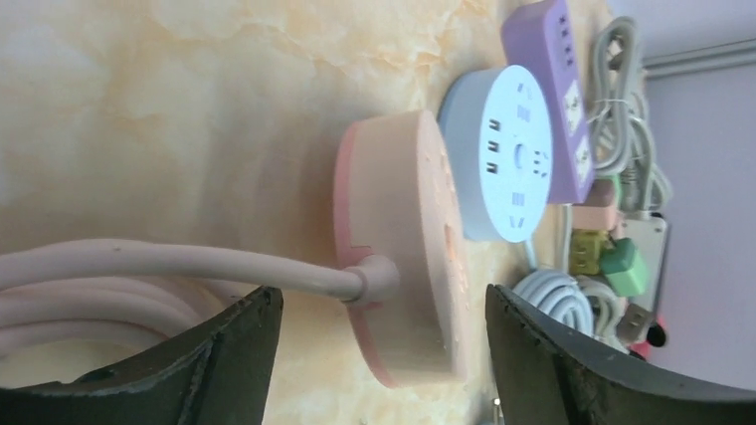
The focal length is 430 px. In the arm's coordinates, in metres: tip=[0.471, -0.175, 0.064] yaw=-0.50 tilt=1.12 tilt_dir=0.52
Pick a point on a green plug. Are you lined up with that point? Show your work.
Green plug: pixel (623, 266)
Going straight down, the gripper lands at: (382, 294)
Gap right in the picture ≈ 0.343 m
Gap up in the picture ≈ -0.004 m
Picture right, in the arm's axes = (cos(yaw), sin(yaw)) = (cos(-0.50), sin(-0.50)) = (0.878, -0.479)
Picture up, in the arm's axes = (-sin(yaw), cos(yaw)) = (0.479, 0.878)
Move = gap right × picture right + gap up × picture up = 0.343 × (0.878, -0.479) + (-0.004) × (0.479, 0.878) = (0.299, -0.168) m
New position = tip + move = (0.471, -0.175) + (0.299, -0.168) = (0.770, -0.343) m
Distance to move = √(0.299² + (-0.168)²) = 0.343 m
Lined up (within 0.02 m)? 0.343 ≥ 0.02, so no
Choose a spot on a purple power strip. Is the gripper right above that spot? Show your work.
Purple power strip: pixel (535, 29)
Going straight down, the gripper lands at: (382, 294)
Gap right in the picture ≈ 0.165 m
Gap up in the picture ≈ 0.159 m
Picture right, in the arm's axes = (cos(yaw), sin(yaw)) = (cos(-0.50), sin(-0.50)) = (0.878, -0.479)
Picture up, in the arm's axes = (-sin(yaw), cos(yaw)) = (0.479, 0.878)
Move = gap right × picture right + gap up × picture up = 0.165 × (0.878, -0.479) + 0.159 × (0.479, 0.878) = (0.221, 0.061) m
New position = tip + move = (0.471, -0.175) + (0.221, 0.061) = (0.692, -0.114) m
Distance to move = √(0.221² + 0.061²) = 0.229 m
Lined up (within 0.02 m)? 0.229 ≥ 0.02, so no
